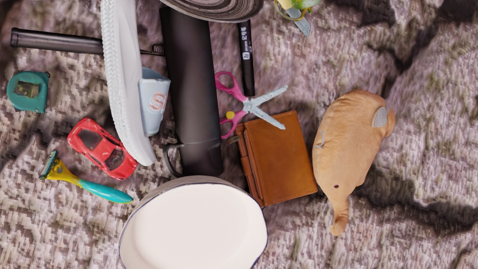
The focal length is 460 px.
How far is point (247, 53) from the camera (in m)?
0.69
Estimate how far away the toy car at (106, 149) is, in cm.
64.7
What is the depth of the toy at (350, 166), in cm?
71.7
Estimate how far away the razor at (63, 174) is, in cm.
64.3
